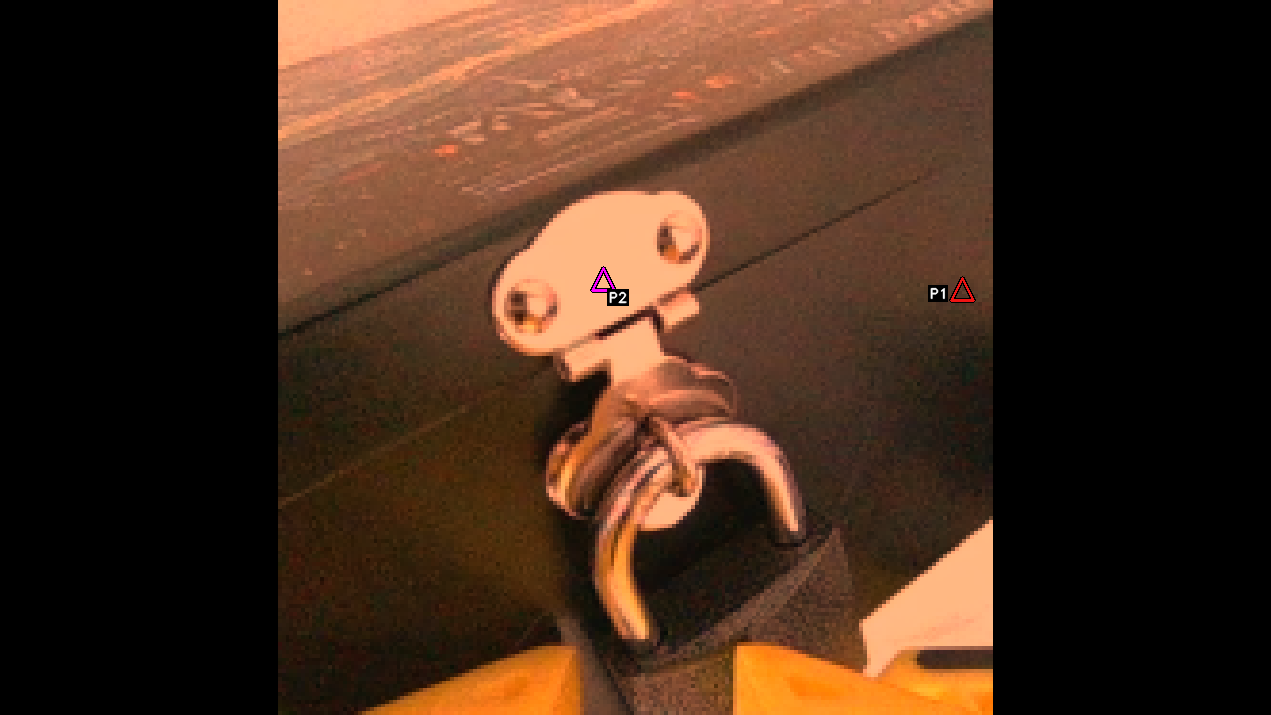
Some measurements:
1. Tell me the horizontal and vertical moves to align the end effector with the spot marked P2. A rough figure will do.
You'd go 5mm to the left and 51mm up.
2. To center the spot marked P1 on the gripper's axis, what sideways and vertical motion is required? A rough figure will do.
Needs 41mm to the right and 38mm up to point at the spot marked P1.
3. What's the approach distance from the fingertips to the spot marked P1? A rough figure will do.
32mm ahead.
